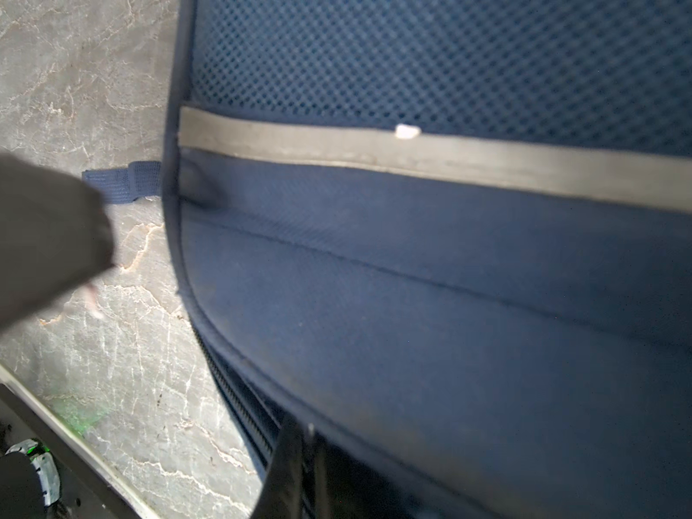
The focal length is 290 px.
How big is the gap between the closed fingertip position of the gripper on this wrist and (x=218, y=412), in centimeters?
11.4

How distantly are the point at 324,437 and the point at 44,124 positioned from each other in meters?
0.34

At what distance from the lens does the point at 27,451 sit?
0.20 m

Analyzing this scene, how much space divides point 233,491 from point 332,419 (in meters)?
0.15

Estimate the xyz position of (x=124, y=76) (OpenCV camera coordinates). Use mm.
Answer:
(-167, -129, 199)

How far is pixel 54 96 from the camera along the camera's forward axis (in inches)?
8.71

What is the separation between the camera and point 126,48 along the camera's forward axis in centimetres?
19.9

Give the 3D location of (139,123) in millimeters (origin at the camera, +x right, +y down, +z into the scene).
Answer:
(-151, -93, 195)

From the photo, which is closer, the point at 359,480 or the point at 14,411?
the point at 359,480

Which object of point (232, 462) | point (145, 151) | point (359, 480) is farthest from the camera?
point (145, 151)

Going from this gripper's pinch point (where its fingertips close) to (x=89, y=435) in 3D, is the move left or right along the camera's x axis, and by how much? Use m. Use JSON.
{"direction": "left", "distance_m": 0.191}

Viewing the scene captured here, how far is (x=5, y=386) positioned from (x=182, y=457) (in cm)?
21.5

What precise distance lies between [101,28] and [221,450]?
12.08 inches

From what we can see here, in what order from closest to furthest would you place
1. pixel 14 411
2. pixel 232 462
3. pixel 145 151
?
pixel 232 462 → pixel 145 151 → pixel 14 411

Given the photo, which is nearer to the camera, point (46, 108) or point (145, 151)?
point (145, 151)

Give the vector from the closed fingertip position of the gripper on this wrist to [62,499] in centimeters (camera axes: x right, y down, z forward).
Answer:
(-20.8, 12.5, 10.7)

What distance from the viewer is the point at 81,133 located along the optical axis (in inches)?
8.33

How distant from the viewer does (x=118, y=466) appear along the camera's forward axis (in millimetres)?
198

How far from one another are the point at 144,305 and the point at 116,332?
0.118 ft

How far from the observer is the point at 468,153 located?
0.06 m

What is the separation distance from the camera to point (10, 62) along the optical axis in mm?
239

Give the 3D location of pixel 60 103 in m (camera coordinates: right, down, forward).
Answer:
(-0.243, -0.125, 0.219)

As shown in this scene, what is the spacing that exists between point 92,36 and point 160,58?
8.2cm

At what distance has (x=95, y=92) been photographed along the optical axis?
20.7 cm

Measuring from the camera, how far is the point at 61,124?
218mm

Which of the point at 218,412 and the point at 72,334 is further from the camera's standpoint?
the point at 72,334

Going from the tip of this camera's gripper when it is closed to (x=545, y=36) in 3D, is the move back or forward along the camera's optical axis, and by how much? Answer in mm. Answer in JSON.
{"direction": "back", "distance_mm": 34}
